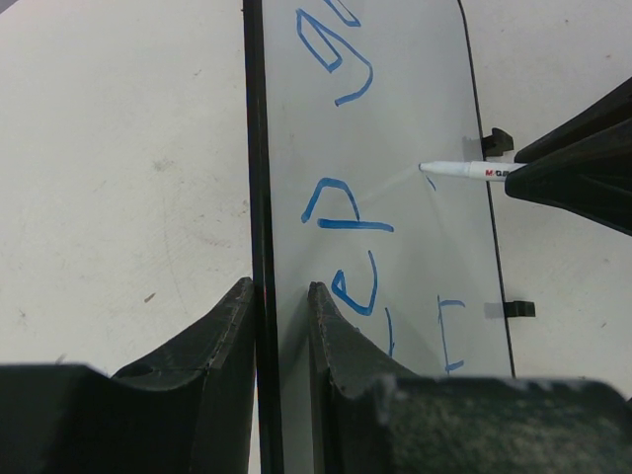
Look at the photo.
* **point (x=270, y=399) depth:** 12.6 centimeters
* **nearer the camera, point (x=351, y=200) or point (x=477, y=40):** point (x=351, y=200)
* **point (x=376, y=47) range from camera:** 25.2 centimeters
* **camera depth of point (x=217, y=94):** 42.6 centimeters
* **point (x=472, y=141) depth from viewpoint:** 38.7 centimeters
